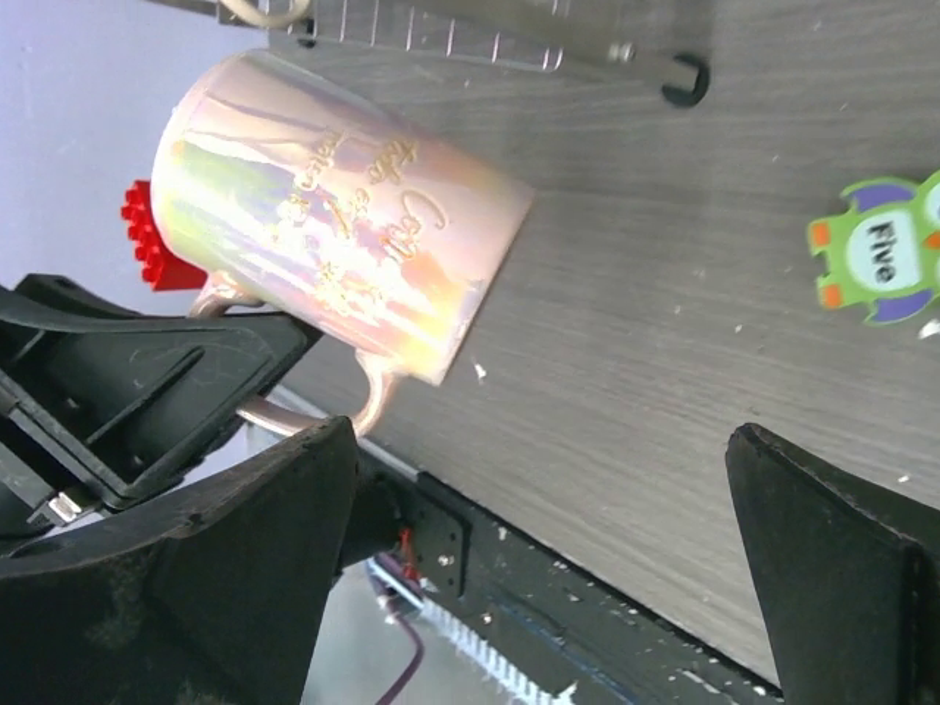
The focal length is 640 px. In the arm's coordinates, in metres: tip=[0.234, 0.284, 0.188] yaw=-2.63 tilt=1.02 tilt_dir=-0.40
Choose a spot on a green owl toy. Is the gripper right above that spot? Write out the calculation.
Green owl toy: pixel (917, 248)
Spot straight below the gripper: (836, 360)
Offset right in the picture ≈ 0.034 m
Offset up in the picture ≈ 0.046 m
Picture right, in the arm's axes = (cos(yaw), sin(yaw)) = (cos(-2.63), sin(-2.63)) = (-0.872, -0.490)
Picture up, in the arm's axes = (-sin(yaw), cos(yaw)) = (0.490, -0.872)
Move = offset right × picture right + offset up × picture up = 0.034 × (-0.872, -0.490) + 0.046 × (0.490, -0.872) = (-0.007, -0.057) m
Target = tip + move = (0.234, 0.284) + (-0.007, -0.057) = (0.227, 0.227) m
Length of the move = √((-0.007)² + (-0.057)²) = 0.057 m
Lined up (within 0.02 m)? 0.057 ≥ 0.02, so no
